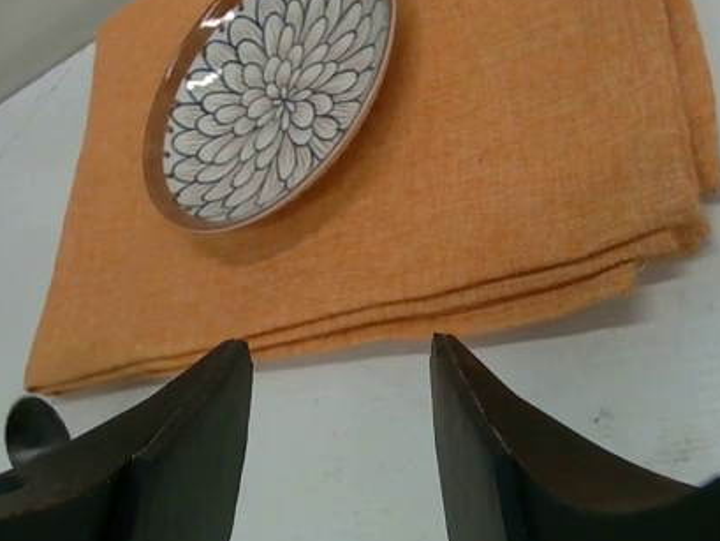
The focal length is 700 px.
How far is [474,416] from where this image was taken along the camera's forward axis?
98mm

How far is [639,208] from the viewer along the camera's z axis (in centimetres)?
26.0

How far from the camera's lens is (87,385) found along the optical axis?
0.462 metres

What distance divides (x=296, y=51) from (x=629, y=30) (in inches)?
8.74

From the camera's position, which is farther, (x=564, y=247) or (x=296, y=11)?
(x=296, y=11)

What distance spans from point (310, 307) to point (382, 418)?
6.6 centimetres

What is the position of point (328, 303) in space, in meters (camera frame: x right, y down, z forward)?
(-0.016, 0.016, 0.345)

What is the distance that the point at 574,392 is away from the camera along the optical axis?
0.922ft

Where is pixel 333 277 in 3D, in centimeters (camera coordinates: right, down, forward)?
(-1.3, 0.3, 35.4)

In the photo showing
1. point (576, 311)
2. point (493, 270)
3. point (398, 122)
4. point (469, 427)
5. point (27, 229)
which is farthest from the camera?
point (27, 229)

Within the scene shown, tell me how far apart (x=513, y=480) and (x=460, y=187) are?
273 millimetres

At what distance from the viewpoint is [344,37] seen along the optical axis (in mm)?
426

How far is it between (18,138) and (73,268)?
28.9 centimetres

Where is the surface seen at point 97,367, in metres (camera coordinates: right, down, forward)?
(-0.167, 0.062, 0.444)

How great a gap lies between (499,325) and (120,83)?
1.370 feet

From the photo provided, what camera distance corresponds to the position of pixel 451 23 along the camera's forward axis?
383 millimetres

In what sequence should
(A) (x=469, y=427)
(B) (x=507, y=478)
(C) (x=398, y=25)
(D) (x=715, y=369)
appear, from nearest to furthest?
(B) (x=507, y=478), (A) (x=469, y=427), (D) (x=715, y=369), (C) (x=398, y=25)

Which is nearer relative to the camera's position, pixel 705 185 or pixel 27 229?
pixel 705 185

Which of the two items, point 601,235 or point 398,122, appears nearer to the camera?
point 601,235

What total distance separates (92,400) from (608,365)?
35.2cm

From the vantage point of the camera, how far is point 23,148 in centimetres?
70.5

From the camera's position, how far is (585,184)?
290mm

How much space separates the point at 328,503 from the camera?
0.334 m
